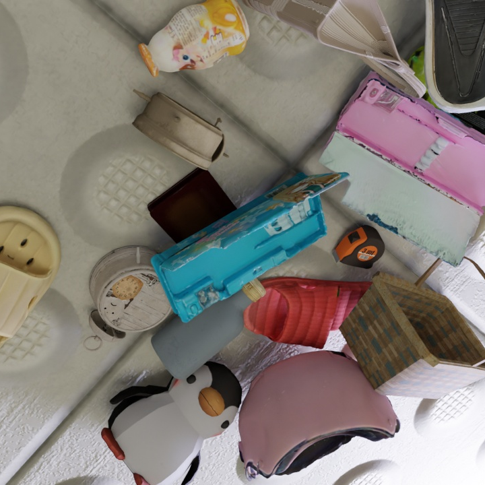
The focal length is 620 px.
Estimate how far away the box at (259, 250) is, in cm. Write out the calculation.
Edges: (160, 283), (348, 176)
Real size across the line of sight ≈ 25.5 cm
Size in the image = √((348 − 160)² + (283 − 176)²) = 216 px
Distance from the camera = focal length × real size ÷ size in the image = 620 × 25.5 ÷ 216 = 73.2 cm
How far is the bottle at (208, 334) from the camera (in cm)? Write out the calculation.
Edges: (161, 362), (262, 285)
Real size across the line of sight ≈ 16.7 cm
Size in the image = √((262 − 161)² + (362 − 285)²) = 127 px
Distance from the camera = focal length × real size ÷ size in the image = 620 × 16.7 ÷ 127 = 81.5 cm
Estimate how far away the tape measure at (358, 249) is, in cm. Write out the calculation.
Edges: (372, 226), (339, 262)
Real size across the line of sight ≈ 6.8 cm
Size in the image = √((372 − 339)² + (262 − 226)²) = 49 px
Distance from the camera = focal length × real size ÷ size in the image = 620 × 6.8 ÷ 49 = 86.0 cm
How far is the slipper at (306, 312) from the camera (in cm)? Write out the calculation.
Edges: (244, 327), (370, 282)
Real size across the line of sight ≈ 19.1 cm
Size in the image = √((370 − 244)² + (327 − 282)²) = 134 px
Distance from the camera = focal length × real size ÷ size in the image = 620 × 19.1 ÷ 134 = 88.4 cm
